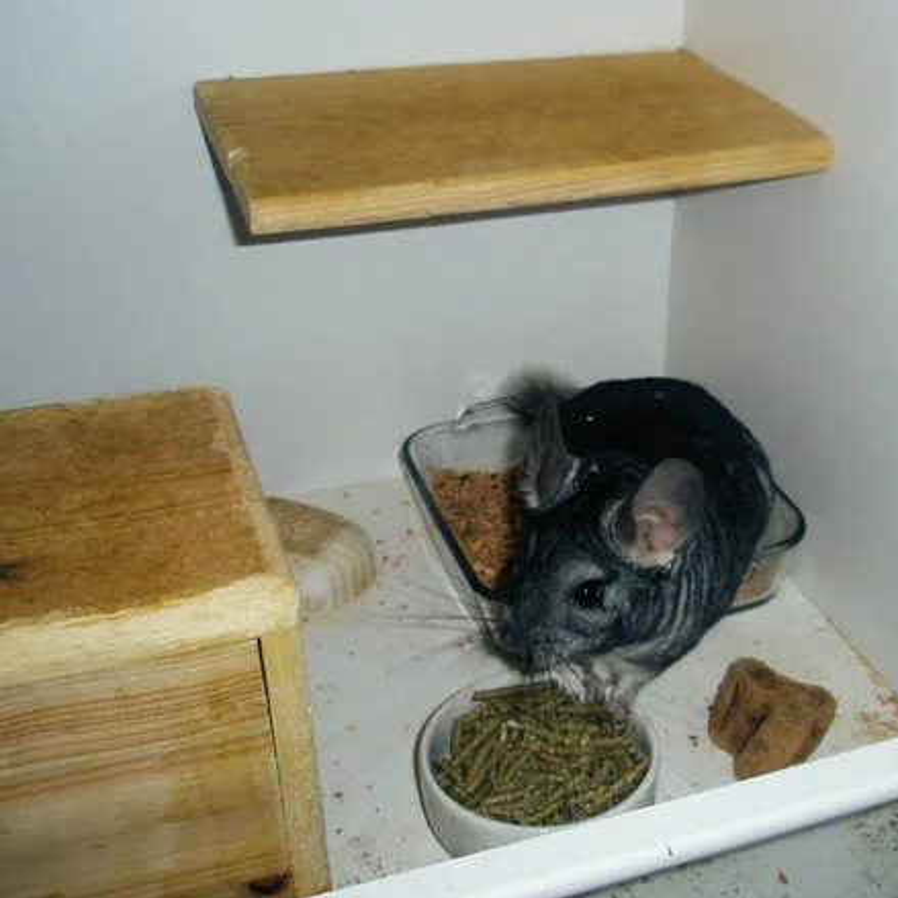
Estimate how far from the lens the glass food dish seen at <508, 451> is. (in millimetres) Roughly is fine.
1204 mm
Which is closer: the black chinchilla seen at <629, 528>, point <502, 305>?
The black chinchilla seen at <629, 528>
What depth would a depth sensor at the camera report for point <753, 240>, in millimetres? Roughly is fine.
1114 mm
